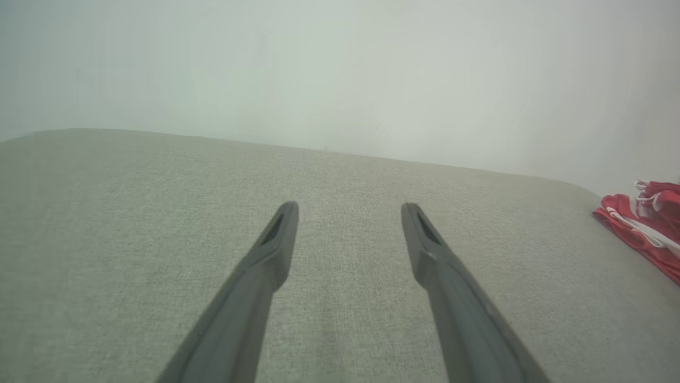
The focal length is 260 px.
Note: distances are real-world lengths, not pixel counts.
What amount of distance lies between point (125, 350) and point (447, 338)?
17.3cm

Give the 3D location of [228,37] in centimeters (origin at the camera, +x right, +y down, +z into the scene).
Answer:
(-20.4, -30.1, 45.6)

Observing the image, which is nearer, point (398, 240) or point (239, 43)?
point (398, 240)

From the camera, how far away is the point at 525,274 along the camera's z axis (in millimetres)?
249

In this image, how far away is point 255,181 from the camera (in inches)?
11.28

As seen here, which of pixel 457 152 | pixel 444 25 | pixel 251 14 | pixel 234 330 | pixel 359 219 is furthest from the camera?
pixel 457 152

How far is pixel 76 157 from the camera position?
10.79 inches

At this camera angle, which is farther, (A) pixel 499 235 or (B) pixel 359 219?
(A) pixel 499 235

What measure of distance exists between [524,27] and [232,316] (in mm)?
735

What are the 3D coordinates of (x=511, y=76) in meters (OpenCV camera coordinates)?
(0.393, -0.291, 0.576)

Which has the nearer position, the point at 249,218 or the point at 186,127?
the point at 249,218

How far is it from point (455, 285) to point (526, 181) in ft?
1.736

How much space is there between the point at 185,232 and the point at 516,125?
0.764 metres

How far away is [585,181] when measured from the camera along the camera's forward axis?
801 mm

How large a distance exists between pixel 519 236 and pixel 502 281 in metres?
0.096

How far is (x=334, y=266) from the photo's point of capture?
209 mm

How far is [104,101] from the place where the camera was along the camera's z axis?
1.565 feet

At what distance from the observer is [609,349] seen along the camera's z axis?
20.2 cm

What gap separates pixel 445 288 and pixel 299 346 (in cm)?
12.2

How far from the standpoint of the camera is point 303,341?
6.32 inches

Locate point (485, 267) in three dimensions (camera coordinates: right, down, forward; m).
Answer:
(0.140, 0.063, 0.245)

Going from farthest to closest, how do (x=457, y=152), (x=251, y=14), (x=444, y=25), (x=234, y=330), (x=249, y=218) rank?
(x=457, y=152), (x=444, y=25), (x=251, y=14), (x=249, y=218), (x=234, y=330)

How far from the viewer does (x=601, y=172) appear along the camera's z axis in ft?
2.588
